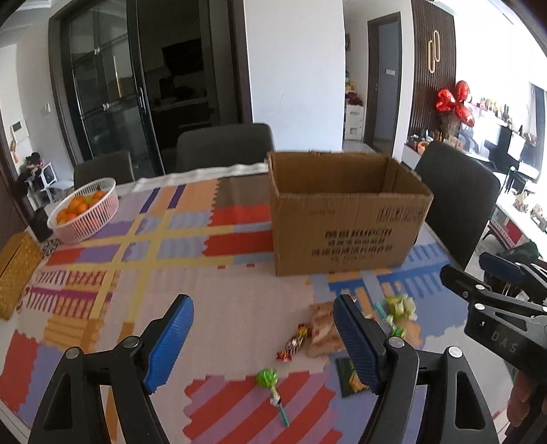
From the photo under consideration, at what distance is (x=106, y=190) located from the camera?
56.3cm

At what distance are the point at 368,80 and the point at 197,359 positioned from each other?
3.793 metres

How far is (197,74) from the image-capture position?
2.802 metres

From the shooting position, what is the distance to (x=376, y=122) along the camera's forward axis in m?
3.151

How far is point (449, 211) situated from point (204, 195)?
2.715 ft

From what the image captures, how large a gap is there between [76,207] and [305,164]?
59.3cm

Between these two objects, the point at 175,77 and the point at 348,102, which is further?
the point at 348,102

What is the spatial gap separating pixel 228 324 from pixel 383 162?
0.387 m

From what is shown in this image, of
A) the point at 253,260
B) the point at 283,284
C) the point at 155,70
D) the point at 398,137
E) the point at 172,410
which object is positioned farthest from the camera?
the point at 155,70

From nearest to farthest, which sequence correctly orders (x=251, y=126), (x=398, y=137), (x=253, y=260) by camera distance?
(x=253, y=260) → (x=251, y=126) → (x=398, y=137)

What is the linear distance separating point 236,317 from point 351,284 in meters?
0.186

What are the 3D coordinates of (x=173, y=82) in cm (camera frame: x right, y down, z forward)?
(-155.4, -227.7, 282.6)

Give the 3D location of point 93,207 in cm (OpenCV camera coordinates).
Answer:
(-45.0, -4.6, 43.2)

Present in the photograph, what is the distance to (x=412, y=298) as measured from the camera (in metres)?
0.300

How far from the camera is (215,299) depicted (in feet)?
1.043

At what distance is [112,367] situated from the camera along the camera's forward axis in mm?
50

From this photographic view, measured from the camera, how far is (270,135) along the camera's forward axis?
79.7 centimetres

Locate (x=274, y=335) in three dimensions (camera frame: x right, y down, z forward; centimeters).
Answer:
(0.3, 15.0, 27.1)

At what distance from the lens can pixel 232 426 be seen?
0.560 ft

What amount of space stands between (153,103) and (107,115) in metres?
2.130

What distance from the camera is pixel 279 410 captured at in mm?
189

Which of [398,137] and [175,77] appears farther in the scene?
[175,77]
